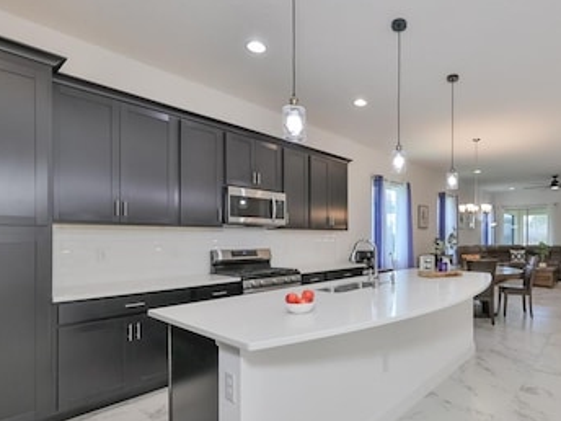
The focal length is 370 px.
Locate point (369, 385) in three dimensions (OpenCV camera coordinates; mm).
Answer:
(566, 1085, 2158)

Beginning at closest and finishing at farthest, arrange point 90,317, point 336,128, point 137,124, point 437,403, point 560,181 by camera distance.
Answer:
1. point 437,403
2. point 90,317
3. point 137,124
4. point 336,128
5. point 560,181

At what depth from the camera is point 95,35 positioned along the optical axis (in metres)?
3.47

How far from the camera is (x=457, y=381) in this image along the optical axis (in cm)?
284

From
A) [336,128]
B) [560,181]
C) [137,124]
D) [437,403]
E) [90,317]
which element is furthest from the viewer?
[560,181]

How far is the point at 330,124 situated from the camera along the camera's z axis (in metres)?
5.29

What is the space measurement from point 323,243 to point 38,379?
350cm

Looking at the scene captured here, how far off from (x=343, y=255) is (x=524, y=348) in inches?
116

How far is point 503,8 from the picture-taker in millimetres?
2317

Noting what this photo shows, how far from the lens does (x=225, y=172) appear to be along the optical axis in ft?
13.2

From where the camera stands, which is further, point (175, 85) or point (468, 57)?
point (175, 85)

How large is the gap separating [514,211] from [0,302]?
1257 cm

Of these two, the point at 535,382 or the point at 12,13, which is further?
the point at 12,13

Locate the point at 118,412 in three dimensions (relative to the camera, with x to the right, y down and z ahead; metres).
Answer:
(-1.08, 1.46, 2.95)

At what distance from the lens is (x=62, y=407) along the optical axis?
283 centimetres

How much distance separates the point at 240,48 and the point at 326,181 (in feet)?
7.24

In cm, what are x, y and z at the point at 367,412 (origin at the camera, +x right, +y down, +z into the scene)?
(55, 124, 213)

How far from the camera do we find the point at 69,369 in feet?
9.36

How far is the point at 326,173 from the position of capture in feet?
16.8

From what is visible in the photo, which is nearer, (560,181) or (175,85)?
(175,85)

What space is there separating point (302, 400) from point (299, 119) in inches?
61.8

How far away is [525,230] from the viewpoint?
10753 millimetres

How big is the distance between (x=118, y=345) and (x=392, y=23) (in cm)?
306
